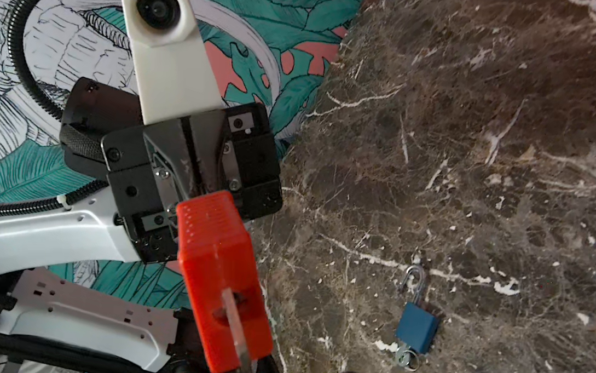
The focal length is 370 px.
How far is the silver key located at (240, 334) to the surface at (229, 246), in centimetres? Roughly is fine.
approx. 2 centimetres
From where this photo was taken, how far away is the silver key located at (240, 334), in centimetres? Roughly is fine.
approx. 10 centimetres
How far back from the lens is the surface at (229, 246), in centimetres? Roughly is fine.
approx. 10 centimetres
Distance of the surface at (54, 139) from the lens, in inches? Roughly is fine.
approx. 26 inches
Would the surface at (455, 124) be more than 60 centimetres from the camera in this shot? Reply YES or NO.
NO
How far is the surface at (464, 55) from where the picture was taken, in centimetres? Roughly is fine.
approx. 47 centimetres
